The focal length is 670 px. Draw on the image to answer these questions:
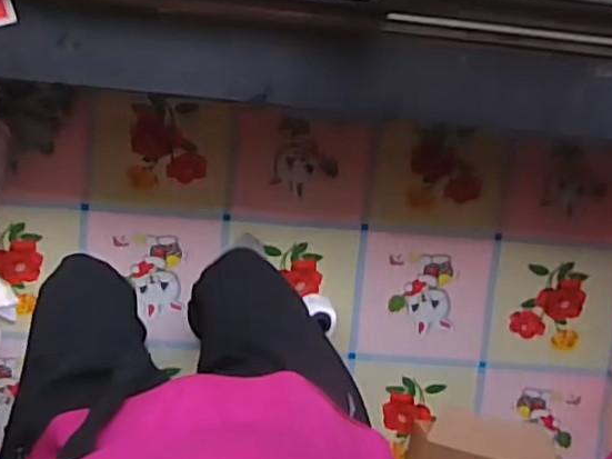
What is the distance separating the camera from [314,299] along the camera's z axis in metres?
1.26

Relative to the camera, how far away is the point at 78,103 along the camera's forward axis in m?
1.17

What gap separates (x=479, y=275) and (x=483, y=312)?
0.08 meters

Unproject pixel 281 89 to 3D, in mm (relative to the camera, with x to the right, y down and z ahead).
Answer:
(-39, -213, 1020)

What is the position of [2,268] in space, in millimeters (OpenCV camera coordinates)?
(-553, 71, 1178)

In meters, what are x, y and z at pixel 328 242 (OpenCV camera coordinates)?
(0.040, 0.025, 1.329)

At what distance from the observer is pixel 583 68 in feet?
3.64

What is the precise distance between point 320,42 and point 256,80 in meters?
0.11

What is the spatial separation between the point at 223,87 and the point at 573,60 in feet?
1.81

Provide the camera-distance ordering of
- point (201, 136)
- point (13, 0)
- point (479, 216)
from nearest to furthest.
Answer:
point (13, 0) → point (201, 136) → point (479, 216)

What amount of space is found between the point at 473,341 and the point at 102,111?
2.785 feet

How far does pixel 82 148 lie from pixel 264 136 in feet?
1.12

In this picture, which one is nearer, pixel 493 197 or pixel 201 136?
pixel 201 136

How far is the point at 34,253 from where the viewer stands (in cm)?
119.9

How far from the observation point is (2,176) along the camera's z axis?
1.18 metres

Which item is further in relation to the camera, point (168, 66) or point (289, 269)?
point (289, 269)

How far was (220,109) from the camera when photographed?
1.25 metres

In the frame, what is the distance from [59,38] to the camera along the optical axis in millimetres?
940

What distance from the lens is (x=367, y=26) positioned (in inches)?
40.64

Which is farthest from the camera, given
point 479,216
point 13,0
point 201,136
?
point 479,216

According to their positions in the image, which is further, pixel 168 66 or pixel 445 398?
pixel 445 398

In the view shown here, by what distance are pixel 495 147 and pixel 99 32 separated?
81.4 centimetres

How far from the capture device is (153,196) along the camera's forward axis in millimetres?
1260
